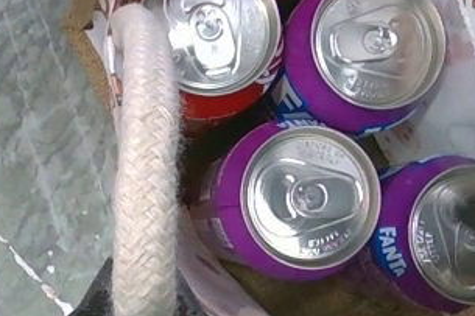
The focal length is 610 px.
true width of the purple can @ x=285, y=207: 2.6 inches
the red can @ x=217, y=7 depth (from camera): 9.0 inches
